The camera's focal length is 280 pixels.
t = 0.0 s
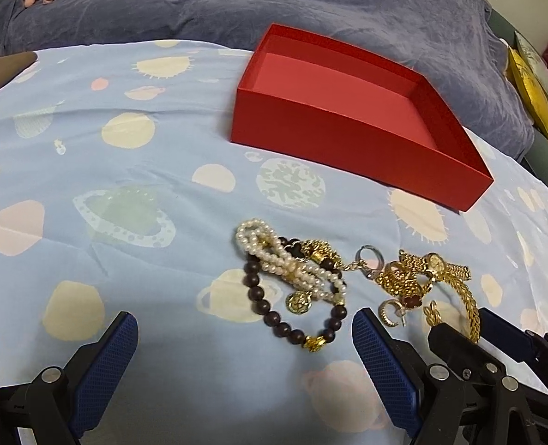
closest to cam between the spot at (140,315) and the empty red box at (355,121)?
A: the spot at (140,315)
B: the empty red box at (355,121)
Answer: A
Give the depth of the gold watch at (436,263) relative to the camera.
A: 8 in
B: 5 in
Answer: A
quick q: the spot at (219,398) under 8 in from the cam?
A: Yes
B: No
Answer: A
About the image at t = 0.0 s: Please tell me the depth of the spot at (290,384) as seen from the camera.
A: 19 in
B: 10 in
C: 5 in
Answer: C
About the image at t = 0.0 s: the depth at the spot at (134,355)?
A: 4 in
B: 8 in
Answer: A
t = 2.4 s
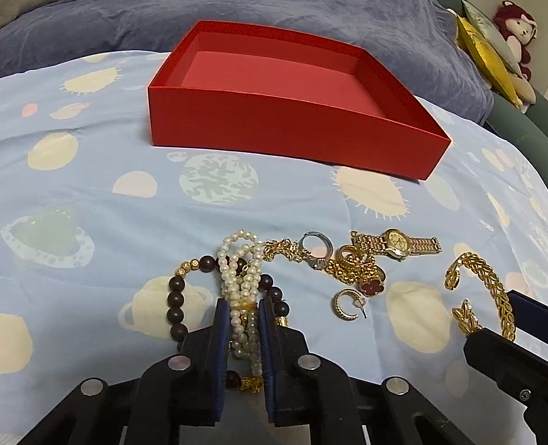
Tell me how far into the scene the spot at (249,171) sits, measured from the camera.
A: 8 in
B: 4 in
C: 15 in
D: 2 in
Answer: A
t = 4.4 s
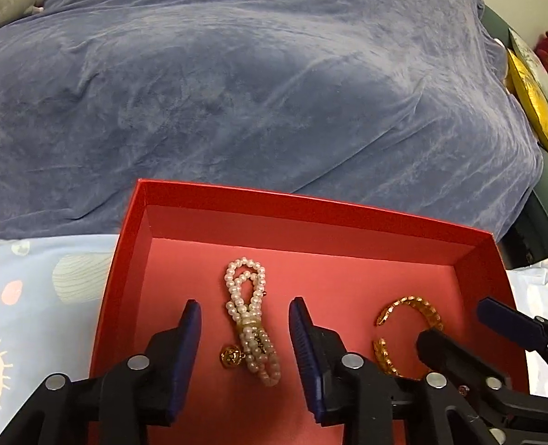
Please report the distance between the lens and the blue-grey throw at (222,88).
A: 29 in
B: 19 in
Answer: B
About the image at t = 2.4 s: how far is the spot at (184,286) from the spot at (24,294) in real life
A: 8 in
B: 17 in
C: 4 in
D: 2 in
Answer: C
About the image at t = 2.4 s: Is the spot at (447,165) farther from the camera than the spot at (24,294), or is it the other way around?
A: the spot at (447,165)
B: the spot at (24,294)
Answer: A
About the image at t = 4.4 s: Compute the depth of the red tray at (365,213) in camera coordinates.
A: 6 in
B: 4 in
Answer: A
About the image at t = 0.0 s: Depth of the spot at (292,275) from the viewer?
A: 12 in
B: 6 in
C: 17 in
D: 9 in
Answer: B
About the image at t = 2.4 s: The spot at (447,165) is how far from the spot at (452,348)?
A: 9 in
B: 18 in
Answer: A
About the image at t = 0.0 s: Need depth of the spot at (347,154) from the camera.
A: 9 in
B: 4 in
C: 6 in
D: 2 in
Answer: A
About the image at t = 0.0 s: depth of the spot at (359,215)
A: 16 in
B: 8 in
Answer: B
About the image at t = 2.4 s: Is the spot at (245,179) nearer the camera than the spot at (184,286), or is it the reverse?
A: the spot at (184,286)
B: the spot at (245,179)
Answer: A
